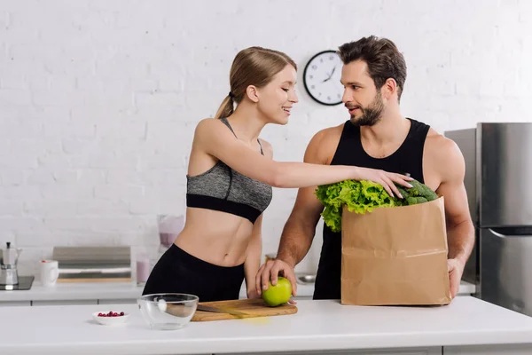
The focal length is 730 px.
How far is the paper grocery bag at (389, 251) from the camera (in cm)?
200.8
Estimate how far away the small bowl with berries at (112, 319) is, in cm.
181.3
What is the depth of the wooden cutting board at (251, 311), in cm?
198.6
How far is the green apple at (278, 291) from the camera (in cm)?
200.8
